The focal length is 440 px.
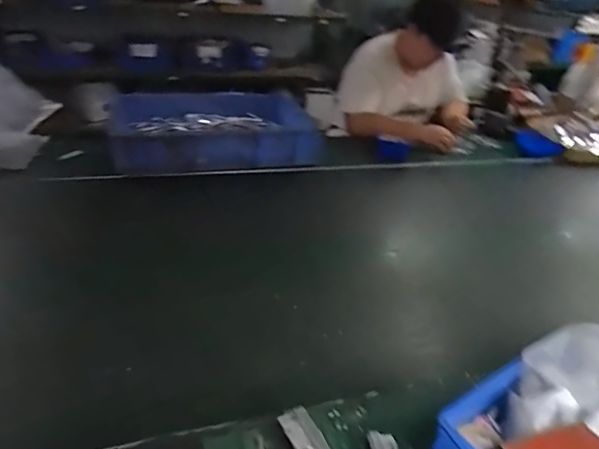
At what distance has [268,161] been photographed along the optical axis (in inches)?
51.56

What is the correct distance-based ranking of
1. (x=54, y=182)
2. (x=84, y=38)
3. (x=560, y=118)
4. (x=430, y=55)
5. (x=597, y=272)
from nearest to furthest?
(x=54, y=182) → (x=597, y=272) → (x=430, y=55) → (x=560, y=118) → (x=84, y=38)

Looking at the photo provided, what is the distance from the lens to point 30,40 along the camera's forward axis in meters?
2.04

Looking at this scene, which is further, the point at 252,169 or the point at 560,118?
the point at 560,118

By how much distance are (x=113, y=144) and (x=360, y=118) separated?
0.85m

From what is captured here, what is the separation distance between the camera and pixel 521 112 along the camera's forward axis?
184.7cm

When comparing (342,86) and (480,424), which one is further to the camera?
(342,86)

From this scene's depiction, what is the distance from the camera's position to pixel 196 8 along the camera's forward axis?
252.5 cm

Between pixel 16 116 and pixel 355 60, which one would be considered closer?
pixel 16 116

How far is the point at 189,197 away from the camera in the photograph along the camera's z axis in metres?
1.24

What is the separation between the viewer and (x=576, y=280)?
4.795 feet

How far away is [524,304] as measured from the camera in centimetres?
148.6

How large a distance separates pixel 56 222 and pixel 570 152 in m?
1.75

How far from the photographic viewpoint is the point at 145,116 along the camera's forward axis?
1.47 meters

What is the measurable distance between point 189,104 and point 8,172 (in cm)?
60.5

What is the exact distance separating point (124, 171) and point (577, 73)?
2008 mm

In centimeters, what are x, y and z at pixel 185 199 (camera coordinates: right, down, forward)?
(-32.0, -7.1, 123.8)

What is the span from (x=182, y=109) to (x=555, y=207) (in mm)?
1274

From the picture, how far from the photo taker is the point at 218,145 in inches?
47.85

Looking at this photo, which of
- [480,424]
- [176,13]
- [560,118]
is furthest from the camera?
[176,13]

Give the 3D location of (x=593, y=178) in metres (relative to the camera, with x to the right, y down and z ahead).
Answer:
(0.972, -0.152, 1.458)

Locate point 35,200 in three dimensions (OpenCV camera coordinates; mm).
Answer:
(-629, -57, 1048)

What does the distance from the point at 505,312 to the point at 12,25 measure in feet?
7.46
